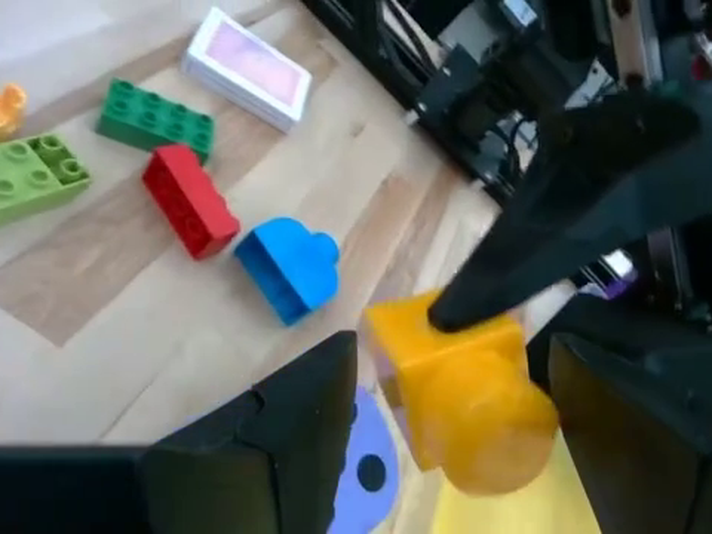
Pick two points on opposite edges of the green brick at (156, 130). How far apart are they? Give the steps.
Actual size ≈ 3.5 cm
Edges: (149, 150), (167, 100)
Apparent size = √((167 − 149)² + (150 − 100)²) = 53 px
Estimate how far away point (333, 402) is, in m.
0.085
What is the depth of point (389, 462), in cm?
23.4
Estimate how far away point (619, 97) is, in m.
0.125
